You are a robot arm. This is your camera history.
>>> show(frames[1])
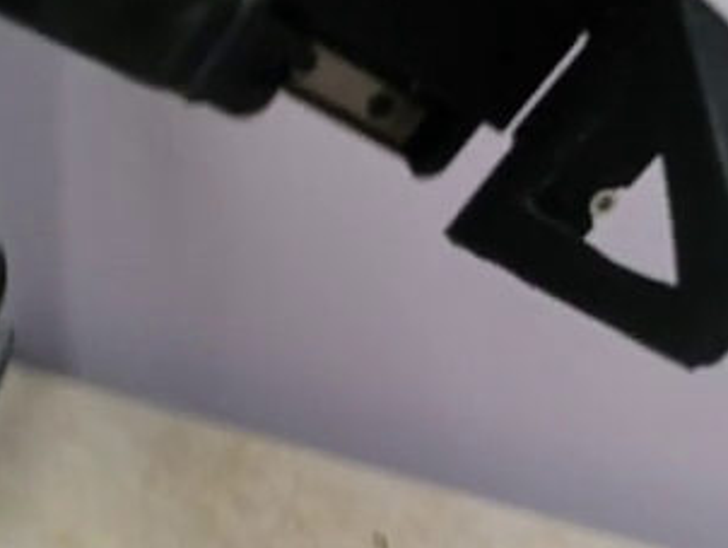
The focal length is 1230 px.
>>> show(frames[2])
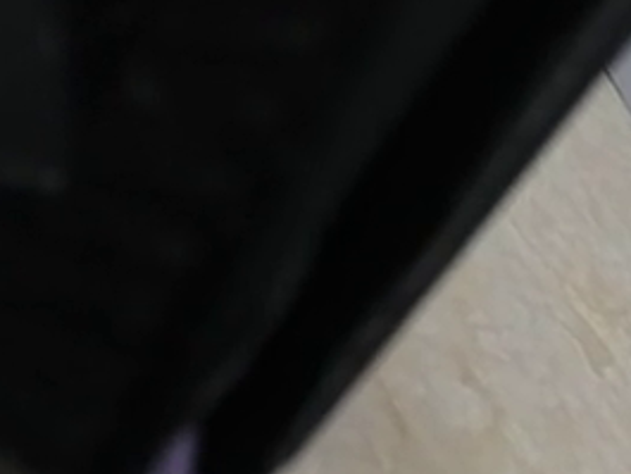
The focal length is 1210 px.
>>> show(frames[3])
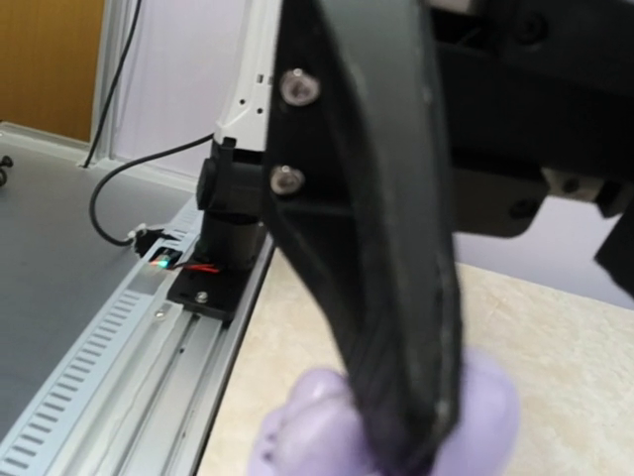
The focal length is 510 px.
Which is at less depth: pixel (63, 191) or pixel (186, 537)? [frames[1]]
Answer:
Pixel (186, 537) is the nearer one.
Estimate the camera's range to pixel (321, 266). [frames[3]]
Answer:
Estimated at 8.5 cm.
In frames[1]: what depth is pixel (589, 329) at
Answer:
Depth: 79.0 cm.
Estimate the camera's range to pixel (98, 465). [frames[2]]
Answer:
Looks like 5.9 cm.
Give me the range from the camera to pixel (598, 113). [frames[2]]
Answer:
78.1 cm or so.
